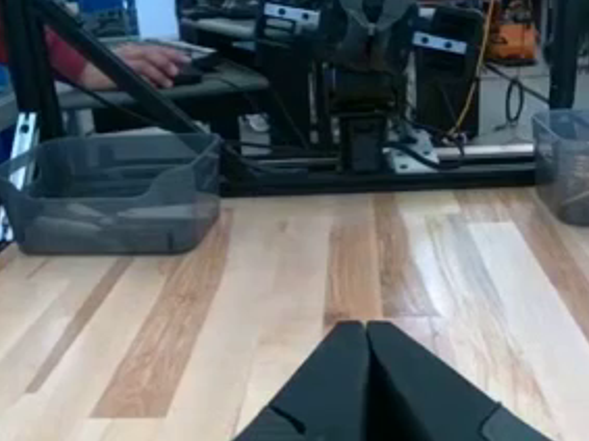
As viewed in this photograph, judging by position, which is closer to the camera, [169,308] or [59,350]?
[59,350]

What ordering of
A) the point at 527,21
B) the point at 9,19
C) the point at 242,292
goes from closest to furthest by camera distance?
the point at 242,292
the point at 9,19
the point at 527,21

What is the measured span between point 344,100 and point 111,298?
0.330 metres

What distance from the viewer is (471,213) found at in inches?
26.66

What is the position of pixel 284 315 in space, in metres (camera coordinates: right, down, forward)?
(-0.007, 0.070, 0.501)

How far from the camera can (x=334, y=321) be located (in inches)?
19.13

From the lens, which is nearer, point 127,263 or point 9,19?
point 127,263

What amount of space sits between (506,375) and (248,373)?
0.160 meters

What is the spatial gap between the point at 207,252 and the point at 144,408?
23.9 centimetres

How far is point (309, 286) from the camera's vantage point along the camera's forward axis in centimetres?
54.5

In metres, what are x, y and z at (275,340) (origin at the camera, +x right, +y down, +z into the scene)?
(-0.013, 0.083, 0.469)

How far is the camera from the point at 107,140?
0.740 m

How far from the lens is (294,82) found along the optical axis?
1139 mm

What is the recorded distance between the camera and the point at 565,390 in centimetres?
39.1

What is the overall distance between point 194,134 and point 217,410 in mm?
387

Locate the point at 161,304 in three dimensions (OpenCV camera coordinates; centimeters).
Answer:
(-10.4, 6.6, 52.9)

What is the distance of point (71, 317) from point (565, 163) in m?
0.450

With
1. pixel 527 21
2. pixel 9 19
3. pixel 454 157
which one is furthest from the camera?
pixel 527 21

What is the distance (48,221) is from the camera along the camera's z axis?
0.633 m

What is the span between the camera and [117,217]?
62.1 cm

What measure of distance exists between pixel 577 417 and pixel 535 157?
0.399 m

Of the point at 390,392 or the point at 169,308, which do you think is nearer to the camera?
the point at 390,392

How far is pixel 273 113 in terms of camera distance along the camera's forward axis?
3.836 ft
